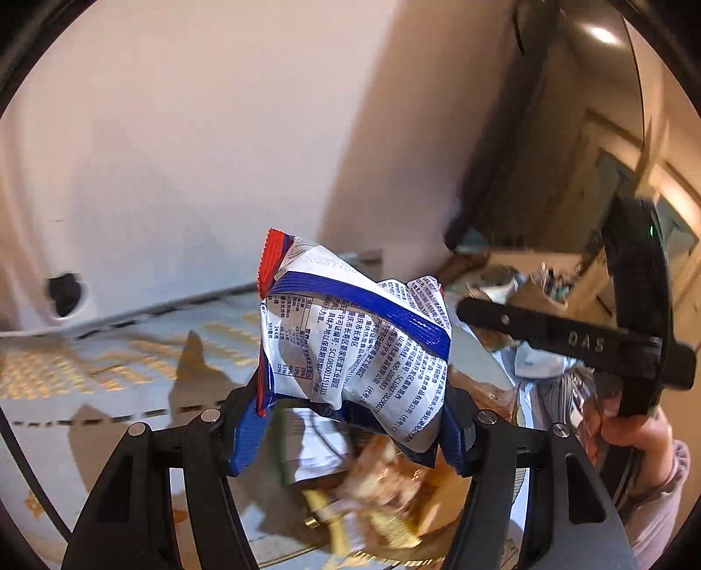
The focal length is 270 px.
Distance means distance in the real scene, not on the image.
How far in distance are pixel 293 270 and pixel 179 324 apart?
17.6cm

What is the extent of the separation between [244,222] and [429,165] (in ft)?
0.72

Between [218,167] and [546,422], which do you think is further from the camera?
[546,422]

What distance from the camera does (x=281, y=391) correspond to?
8.9 cm

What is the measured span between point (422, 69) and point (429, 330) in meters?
0.26

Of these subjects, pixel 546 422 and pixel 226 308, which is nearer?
pixel 226 308

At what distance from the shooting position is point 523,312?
12.7 cm

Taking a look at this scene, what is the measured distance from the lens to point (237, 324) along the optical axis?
9.81 inches

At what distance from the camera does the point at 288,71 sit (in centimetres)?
15.7

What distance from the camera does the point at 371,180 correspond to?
0.900 ft

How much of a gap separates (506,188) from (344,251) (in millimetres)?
204

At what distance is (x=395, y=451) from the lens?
15.1 centimetres

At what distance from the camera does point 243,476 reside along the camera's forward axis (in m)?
0.19

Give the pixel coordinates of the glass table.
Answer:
(132, 351)

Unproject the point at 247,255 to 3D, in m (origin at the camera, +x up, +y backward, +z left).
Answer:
(0.040, -0.274, 0.107)

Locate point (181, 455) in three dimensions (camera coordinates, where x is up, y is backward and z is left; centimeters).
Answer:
(-5.0, -5.9, 5.1)

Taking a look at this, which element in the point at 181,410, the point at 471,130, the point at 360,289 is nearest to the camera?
the point at 360,289

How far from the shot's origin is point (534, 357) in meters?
0.35
